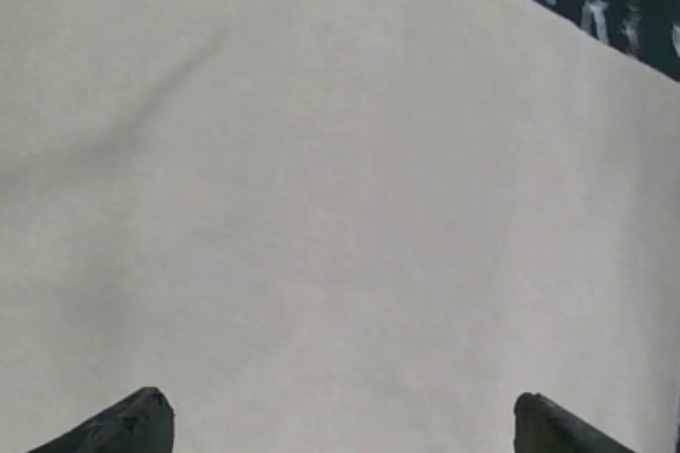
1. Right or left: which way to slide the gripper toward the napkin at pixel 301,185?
Left
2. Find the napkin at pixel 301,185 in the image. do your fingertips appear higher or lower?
Lower
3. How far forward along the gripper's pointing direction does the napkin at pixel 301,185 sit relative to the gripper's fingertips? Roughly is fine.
About 21 cm
